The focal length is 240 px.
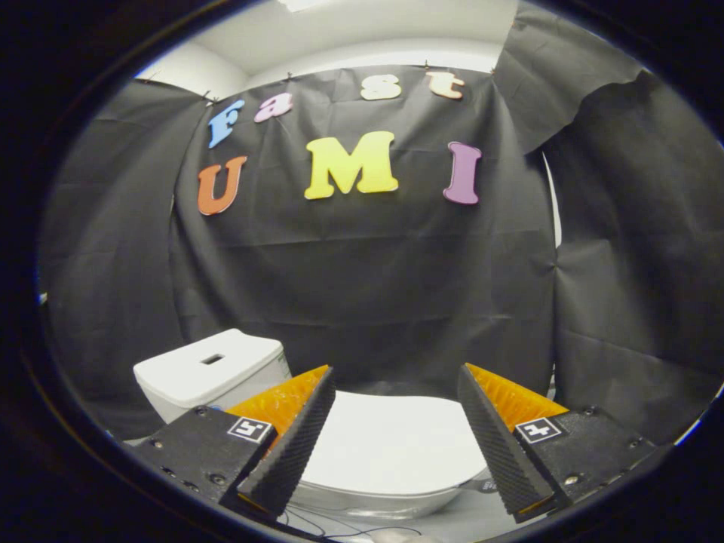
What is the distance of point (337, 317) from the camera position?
1.053 metres

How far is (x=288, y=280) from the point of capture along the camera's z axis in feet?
3.450

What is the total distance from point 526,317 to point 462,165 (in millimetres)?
777

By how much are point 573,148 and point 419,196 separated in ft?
2.126

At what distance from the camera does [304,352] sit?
1.106 meters

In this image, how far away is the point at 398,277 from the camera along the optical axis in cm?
98.2

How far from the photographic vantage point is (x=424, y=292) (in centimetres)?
98.7

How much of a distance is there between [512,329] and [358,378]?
0.777 m

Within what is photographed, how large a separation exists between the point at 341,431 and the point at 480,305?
0.810 meters

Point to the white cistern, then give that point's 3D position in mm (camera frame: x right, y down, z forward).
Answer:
(213,369), at (-298, 210, 365)

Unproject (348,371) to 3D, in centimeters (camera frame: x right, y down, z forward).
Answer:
(-8.4, 55.7, 109.9)

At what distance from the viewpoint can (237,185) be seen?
39.76 inches

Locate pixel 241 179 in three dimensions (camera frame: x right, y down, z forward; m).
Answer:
(-0.613, -0.512, 1.007)

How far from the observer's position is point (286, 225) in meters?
1.006

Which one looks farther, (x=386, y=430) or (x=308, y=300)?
(x=308, y=300)

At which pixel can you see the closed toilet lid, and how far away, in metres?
(394,444), 0.361 metres

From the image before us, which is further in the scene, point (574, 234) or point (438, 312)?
point (438, 312)

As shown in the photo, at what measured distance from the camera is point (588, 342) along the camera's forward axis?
1.709 ft
